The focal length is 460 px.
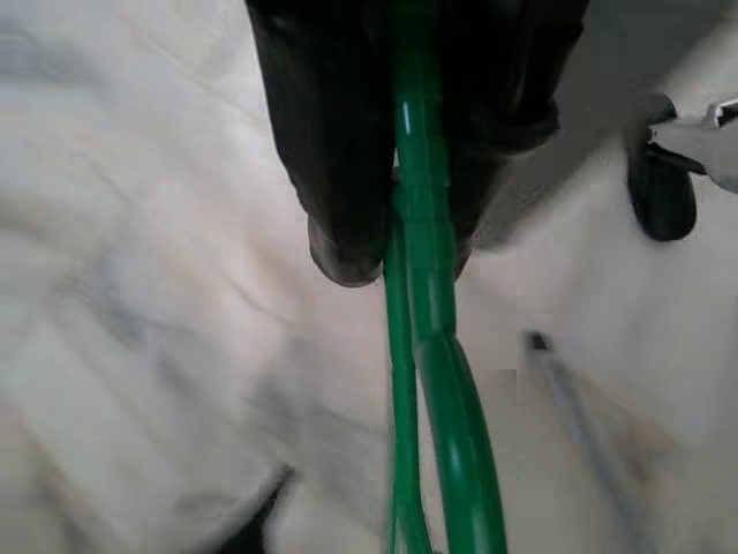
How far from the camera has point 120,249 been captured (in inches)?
23.35

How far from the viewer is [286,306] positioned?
59.5 centimetres

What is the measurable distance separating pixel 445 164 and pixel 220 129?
0.593m

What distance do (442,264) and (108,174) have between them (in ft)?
2.142

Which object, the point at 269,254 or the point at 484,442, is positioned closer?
the point at 484,442

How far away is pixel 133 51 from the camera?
584mm

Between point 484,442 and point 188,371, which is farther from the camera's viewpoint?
point 188,371

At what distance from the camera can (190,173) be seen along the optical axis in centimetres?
58.7

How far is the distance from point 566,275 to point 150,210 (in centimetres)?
54.6

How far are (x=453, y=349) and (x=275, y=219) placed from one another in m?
0.557

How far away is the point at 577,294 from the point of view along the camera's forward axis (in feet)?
1.951

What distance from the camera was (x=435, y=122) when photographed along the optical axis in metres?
0.060

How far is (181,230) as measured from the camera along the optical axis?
1.933 ft

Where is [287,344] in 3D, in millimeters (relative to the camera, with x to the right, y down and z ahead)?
(-108, 73, 595)

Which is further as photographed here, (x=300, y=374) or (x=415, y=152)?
(x=300, y=374)

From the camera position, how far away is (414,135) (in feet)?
0.198

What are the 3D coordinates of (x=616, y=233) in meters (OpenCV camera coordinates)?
(0.321, -0.072, 0.597)

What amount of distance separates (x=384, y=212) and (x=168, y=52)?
0.647m

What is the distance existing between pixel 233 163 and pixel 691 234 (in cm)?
61.2

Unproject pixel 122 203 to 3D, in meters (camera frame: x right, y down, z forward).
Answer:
(-0.323, -0.110, 0.591)

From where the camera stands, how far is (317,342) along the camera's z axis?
1.957 feet
